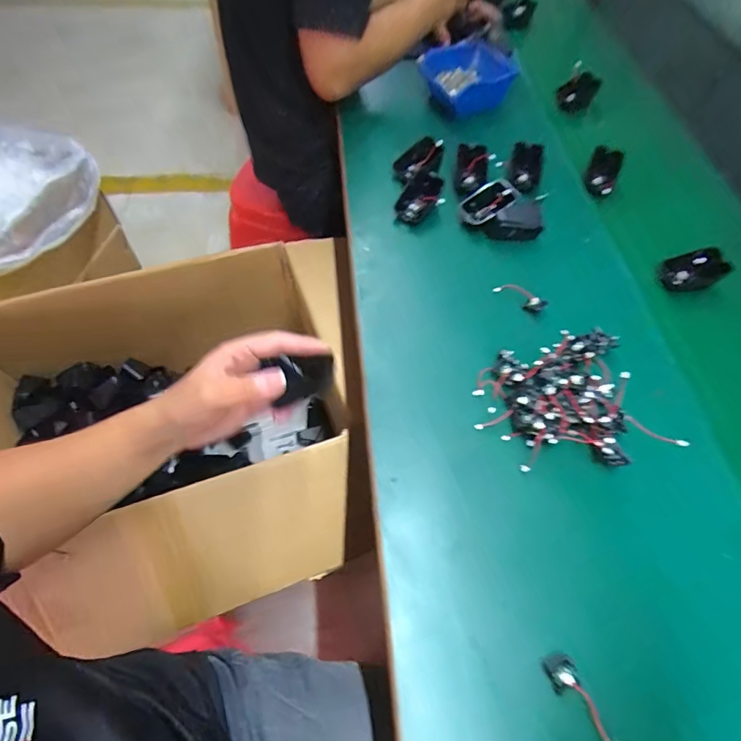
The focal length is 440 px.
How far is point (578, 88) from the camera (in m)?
0.74
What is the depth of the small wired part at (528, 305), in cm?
52.7
